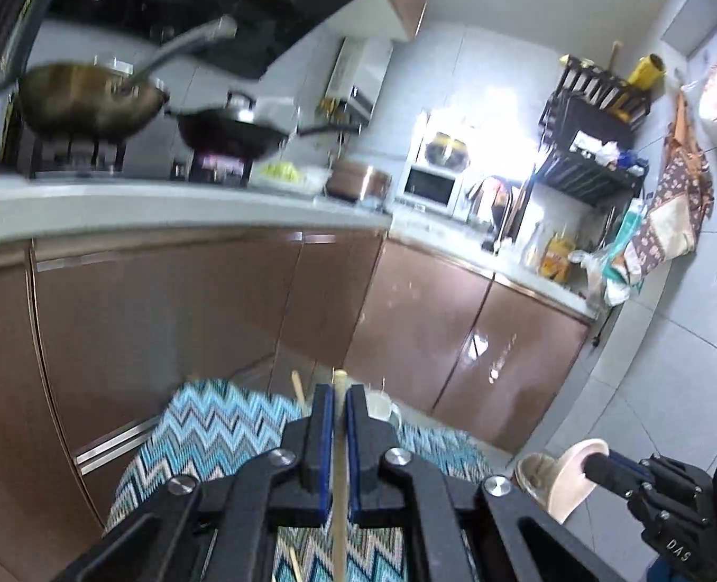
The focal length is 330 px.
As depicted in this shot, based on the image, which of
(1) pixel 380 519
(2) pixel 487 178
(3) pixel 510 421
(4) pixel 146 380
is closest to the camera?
(1) pixel 380 519

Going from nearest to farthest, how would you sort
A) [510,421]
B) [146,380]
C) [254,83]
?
[146,380], [254,83], [510,421]

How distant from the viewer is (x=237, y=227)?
50.9 centimetres

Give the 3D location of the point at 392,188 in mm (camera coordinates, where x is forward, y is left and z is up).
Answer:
(1782, -198, 585)

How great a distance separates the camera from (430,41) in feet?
5.041

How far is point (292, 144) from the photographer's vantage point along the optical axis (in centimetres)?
139.9

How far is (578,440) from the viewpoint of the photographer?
915 mm

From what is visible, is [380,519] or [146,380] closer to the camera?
[380,519]

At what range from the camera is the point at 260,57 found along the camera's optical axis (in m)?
0.866

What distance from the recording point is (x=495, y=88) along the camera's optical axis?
1481 millimetres

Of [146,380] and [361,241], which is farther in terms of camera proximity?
[361,241]

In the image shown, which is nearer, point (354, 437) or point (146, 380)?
point (354, 437)

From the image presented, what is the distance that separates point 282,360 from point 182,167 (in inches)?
22.32

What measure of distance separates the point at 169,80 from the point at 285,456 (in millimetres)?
1087

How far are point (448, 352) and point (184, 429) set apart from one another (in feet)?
3.442

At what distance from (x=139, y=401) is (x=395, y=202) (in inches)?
64.73

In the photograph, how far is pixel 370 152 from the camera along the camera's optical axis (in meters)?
1.795

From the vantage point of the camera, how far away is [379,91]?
1.709 metres

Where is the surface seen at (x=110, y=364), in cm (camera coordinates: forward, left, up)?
(34.5, 34.3, -9.8)

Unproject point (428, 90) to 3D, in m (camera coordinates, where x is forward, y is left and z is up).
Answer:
(1.620, -0.422, 1.182)

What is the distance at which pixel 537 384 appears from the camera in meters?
1.131

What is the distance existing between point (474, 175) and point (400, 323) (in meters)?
0.955

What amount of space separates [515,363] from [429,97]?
150.5 centimetres
